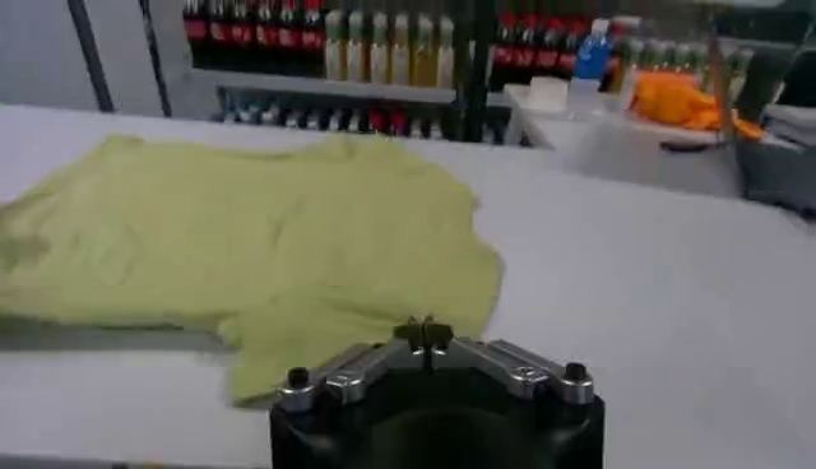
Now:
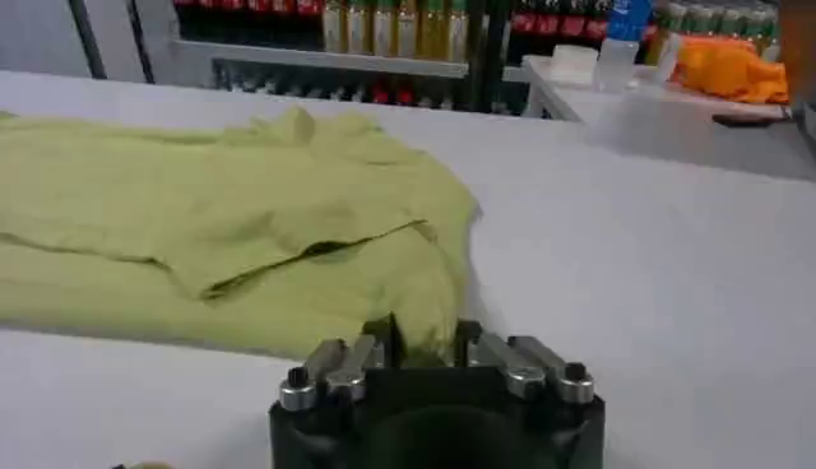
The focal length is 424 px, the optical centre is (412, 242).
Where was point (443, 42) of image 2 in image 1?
[432, 71]
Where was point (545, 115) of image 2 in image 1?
[524, 141]
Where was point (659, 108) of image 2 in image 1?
[619, 136]
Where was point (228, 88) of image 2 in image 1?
[236, 113]
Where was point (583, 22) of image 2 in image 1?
[556, 54]
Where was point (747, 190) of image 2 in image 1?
[680, 204]
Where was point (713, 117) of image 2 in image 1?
[661, 144]
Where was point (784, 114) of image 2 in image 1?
[717, 140]
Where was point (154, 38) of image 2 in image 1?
[171, 69]
